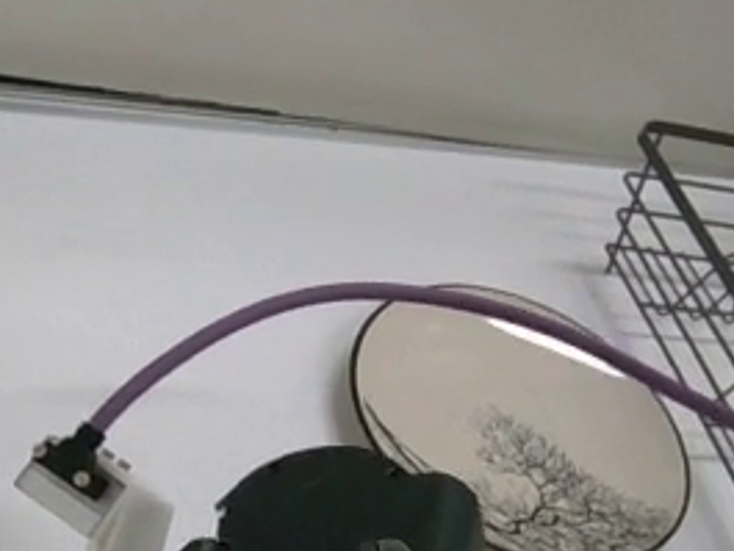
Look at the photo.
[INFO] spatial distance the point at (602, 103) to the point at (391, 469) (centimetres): 70.2
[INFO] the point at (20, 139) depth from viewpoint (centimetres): 68.4
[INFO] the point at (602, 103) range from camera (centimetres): 94.9
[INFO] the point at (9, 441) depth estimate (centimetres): 50.8
